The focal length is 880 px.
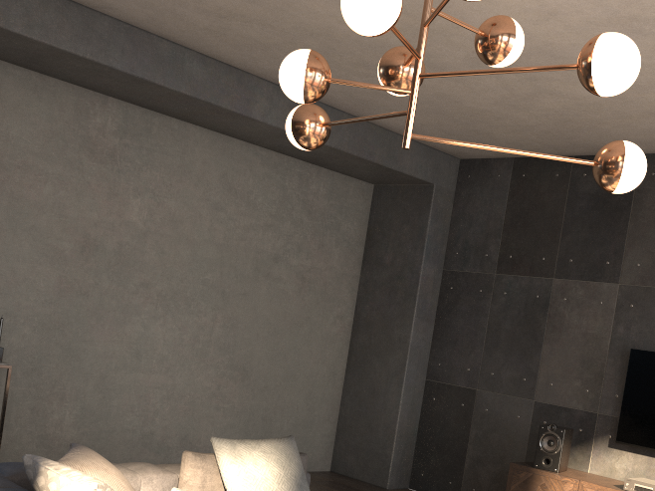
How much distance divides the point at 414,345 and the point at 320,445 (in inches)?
52.2

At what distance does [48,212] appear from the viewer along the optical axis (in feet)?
20.3

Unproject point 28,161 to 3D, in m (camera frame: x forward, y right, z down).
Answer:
(6.09, -2.01, -0.55)

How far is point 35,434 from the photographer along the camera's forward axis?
6156mm

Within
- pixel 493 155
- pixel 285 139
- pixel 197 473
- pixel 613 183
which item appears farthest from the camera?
pixel 493 155

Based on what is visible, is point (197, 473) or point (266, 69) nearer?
point (197, 473)

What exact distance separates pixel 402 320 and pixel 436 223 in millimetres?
916

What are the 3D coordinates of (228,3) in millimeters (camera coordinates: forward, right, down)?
(5087, -545, -1324)

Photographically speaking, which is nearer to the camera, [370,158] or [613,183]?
[613,183]

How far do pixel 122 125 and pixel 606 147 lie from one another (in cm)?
423

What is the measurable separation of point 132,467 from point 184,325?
300 centimetres

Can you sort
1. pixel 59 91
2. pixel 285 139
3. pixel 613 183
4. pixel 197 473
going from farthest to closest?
pixel 285 139
pixel 59 91
pixel 197 473
pixel 613 183

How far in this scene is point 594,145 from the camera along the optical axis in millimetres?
6868

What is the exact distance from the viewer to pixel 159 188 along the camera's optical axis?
681 centimetres

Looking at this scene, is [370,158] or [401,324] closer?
[370,158]

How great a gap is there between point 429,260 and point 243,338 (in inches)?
71.6

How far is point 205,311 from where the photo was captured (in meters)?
7.14

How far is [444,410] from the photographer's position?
7.74 metres

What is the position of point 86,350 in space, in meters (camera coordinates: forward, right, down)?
(6.41, -1.76, 0.76)

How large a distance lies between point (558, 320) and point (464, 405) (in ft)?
3.82

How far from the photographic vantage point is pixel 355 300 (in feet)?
27.4

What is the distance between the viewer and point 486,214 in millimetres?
7812

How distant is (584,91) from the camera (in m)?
5.57
